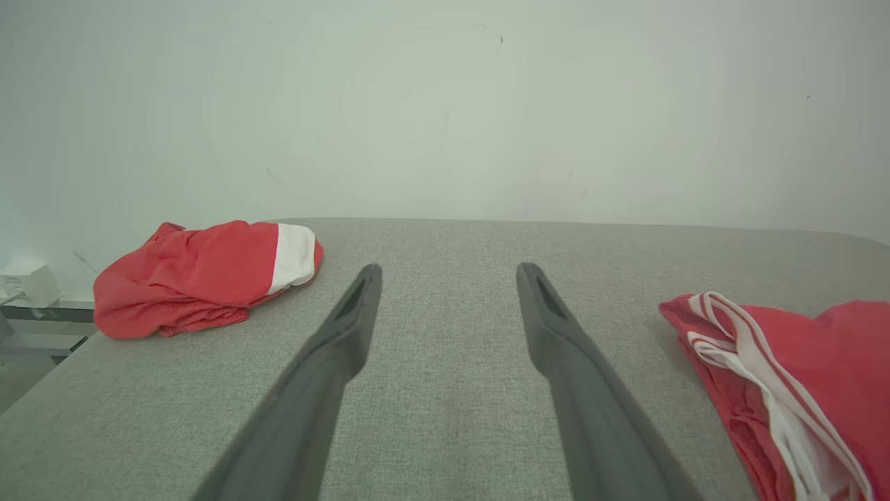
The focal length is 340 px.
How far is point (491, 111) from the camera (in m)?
0.572
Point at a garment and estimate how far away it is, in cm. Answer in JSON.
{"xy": [183, 286], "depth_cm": 27.6}
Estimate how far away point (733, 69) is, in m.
0.539
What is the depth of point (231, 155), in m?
0.600
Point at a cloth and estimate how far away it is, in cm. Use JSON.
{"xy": [777, 378], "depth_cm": 19.5}
